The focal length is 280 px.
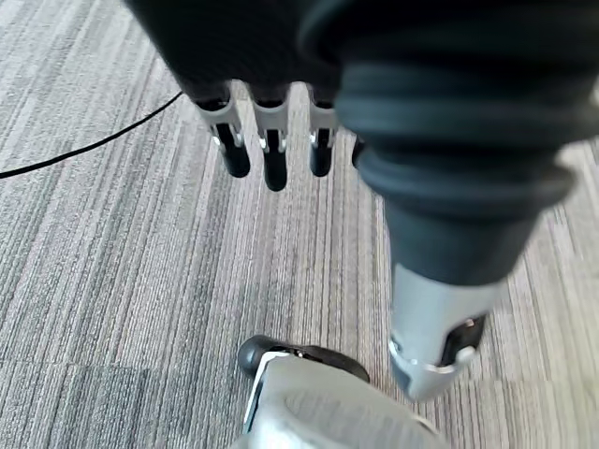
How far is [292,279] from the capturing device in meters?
0.453

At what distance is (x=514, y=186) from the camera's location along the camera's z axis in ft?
0.150

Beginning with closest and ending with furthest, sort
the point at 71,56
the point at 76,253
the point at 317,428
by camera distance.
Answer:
the point at 317,428 < the point at 76,253 < the point at 71,56

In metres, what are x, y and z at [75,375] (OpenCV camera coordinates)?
(-0.307, 0.189, 0.374)

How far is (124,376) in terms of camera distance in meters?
0.380

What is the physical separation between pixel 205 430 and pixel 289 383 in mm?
239

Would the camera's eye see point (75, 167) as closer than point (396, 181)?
No

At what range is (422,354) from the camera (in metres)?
0.073

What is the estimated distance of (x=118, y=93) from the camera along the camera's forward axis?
0.517 m

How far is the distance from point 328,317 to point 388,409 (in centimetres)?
25.9

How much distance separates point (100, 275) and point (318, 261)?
327mm

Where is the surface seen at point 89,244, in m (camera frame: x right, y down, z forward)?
(-0.332, 0.019, 0.434)

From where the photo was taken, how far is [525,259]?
0.544m

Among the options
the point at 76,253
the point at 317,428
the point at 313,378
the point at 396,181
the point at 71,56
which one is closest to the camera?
the point at 396,181

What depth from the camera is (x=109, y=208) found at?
45.5 centimetres

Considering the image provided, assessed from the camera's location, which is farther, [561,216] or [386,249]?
[561,216]

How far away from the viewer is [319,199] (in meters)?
0.510

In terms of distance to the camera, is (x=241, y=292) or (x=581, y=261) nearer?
(x=241, y=292)

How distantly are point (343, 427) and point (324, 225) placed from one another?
356mm

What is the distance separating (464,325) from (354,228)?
17.35 inches

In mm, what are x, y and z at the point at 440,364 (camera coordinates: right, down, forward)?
(34, 34, 73)

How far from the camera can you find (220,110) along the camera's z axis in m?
0.124

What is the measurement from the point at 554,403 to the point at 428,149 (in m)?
0.636
